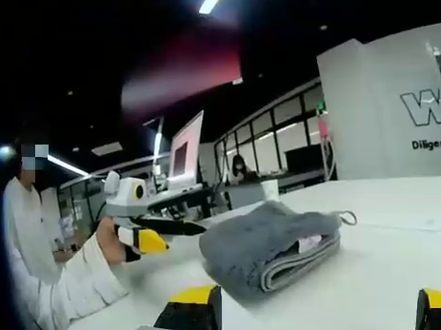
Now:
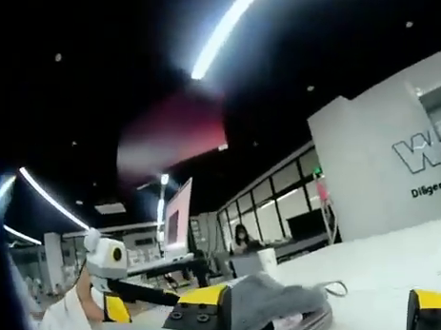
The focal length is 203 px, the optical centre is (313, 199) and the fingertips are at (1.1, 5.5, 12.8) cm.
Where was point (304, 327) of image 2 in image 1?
[321, 248]
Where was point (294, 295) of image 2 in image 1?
[314, 219]
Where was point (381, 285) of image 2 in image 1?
[382, 223]
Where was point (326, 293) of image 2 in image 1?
[340, 220]
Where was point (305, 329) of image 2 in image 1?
[321, 250]
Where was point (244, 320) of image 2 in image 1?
[275, 238]
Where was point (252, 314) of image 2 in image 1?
[281, 233]
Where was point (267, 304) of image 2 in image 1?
[291, 226]
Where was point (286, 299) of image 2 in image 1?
[307, 222]
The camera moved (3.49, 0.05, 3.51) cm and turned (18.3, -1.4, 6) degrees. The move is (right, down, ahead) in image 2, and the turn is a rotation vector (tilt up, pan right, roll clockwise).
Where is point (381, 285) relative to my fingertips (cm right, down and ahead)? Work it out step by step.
Match in image 1: (382, 223)
Lens distortion: too large to triangulate
Estimated depth ≈ 30.2 cm
Right of the camera ≈ 11.3 cm
Down from the camera ≈ 14.4 cm
Offset = (right, down, depth) - fingertips = (11.3, 14.4, 30.2) - (1.1, 5.5, 12.8) = (10.2, 8.9, 17.4) cm
Between the fingers? no
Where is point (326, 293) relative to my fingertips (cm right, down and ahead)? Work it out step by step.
Match in image 1: (340, 220)
Lens distortion: small
Corrected for the turn = (340, 220) rotated by (-18.3, 1.4, -6) degrees = (354, 287)
Disparity in x = 354 - 326 = 28 px
Pixels from centre = 354 - 313 = 41 px
Depth = (focal length × move right - pixels from centre × move ahead) / disparity = (203 × 3.49 - 41 × 3.51) / 28 = (708.47 - 143.91) / 28 = 564.56 / 28 = 20.2 cm
Right of the camera ≈ 1.4 cm
Down from the camera ≈ 10.3 cm
Offset = (right, down, depth) - fingertips = (1.4, 10.3, 20.2) - (1.1, 5.5, 12.8) = (0.3, 4.8, 7.4) cm
Between the fingers? no
